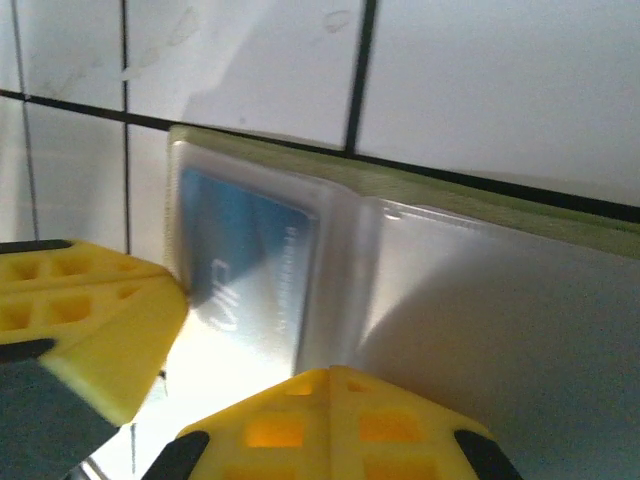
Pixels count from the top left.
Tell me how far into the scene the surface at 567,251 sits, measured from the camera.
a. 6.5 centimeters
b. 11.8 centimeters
a
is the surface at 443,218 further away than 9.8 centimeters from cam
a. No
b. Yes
a
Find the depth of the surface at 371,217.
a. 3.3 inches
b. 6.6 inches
a
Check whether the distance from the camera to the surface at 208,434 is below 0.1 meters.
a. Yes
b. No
a
